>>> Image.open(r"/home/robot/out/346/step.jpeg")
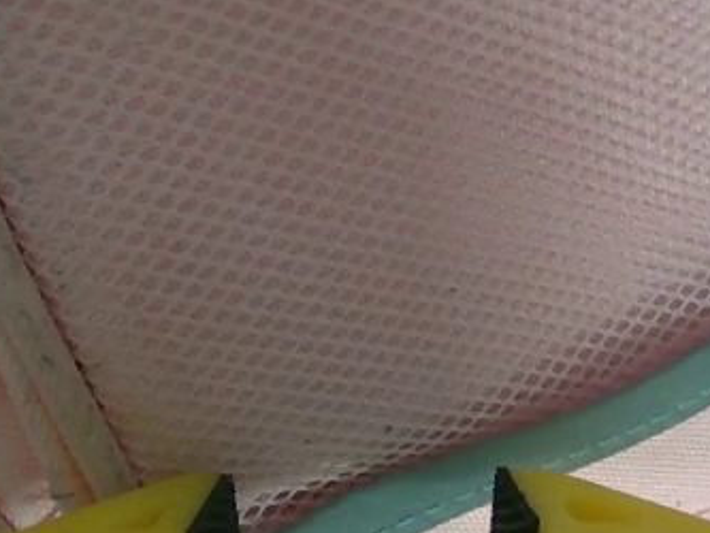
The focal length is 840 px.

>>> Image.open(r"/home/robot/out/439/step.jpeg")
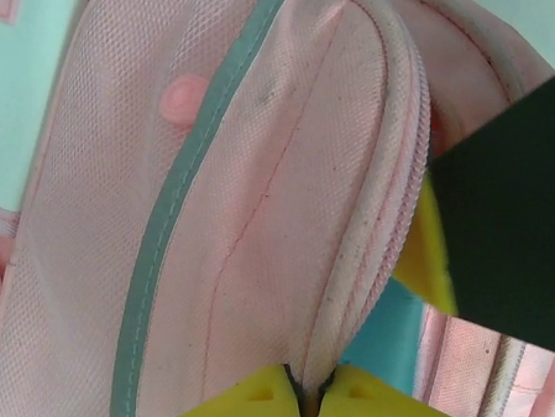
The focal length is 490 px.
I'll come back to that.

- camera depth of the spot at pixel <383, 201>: 3.4 in.
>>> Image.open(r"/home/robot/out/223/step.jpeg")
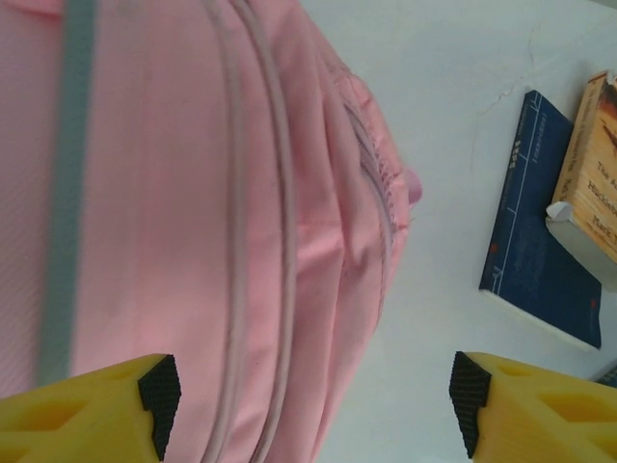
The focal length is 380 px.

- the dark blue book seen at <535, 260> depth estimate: 11.6 in.
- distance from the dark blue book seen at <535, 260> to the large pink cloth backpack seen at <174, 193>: 10.9 in.
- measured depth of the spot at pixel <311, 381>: 6.4 in.
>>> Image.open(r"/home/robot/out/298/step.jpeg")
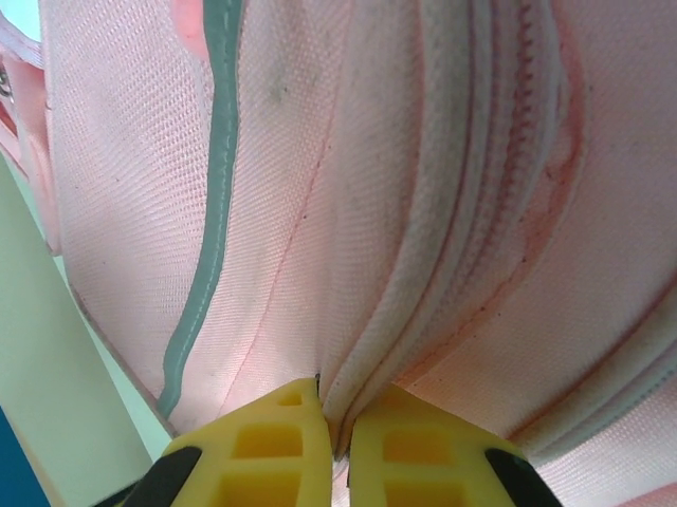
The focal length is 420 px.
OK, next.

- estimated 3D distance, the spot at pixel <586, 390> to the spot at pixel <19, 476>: 30.2 in.
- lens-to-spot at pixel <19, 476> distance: 23.0 in.
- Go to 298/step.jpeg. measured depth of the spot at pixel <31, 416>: 24.0 in.
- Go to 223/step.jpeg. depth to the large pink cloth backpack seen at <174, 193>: 5.5 in.
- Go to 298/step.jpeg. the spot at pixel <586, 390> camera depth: 3.2 in.
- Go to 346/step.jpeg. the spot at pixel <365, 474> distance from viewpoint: 3.9 in.
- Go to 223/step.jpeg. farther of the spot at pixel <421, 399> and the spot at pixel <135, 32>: The spot at pixel <421, 399>.
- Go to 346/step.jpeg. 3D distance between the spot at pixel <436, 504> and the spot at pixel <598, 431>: 0.8 in.
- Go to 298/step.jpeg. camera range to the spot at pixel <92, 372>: 26.4 in.
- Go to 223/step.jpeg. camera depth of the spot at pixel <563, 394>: 2.8 in.
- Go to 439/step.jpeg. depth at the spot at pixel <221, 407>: 3.0 in.
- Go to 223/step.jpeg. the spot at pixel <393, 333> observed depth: 9.3 in.
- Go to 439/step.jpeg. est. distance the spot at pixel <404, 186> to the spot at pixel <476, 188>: 0.9 in.
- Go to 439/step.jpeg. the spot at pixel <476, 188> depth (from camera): 4.0 in.
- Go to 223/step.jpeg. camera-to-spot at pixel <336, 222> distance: 6.8 in.
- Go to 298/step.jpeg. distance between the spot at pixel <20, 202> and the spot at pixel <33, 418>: 13.4 in.
